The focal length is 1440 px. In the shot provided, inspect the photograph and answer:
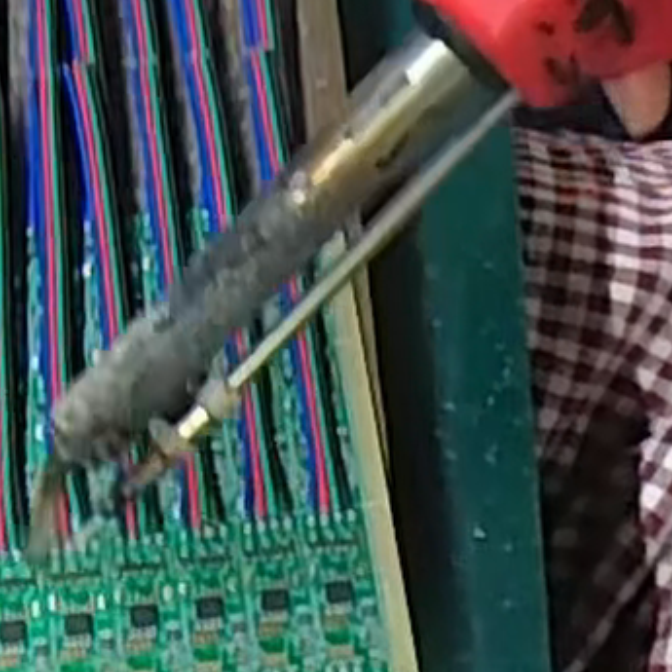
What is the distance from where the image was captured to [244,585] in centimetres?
26.8

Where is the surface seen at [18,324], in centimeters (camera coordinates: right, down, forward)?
(-6.3, -0.2, 28.0)

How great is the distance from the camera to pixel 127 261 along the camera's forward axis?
0.946 ft

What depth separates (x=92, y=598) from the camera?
264mm

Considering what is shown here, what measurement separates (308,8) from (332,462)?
10.3 cm

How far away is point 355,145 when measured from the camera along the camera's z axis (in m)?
0.216

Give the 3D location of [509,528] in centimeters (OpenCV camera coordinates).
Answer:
(3.6, 4.0, 30.9)

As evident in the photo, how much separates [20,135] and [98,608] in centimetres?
9.9

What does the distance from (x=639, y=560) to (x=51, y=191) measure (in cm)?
19.8

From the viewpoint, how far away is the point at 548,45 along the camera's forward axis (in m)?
0.208

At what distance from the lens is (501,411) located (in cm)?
31.9

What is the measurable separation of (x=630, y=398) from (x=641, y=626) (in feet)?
0.220

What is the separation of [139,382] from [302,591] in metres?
0.066

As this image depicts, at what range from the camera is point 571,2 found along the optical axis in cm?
20.6

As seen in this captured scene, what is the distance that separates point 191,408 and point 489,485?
95mm

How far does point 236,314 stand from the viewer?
0.222m

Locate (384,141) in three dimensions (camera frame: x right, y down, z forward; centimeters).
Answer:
(0.7, -2.9, 21.6)

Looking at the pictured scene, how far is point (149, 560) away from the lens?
26.8cm
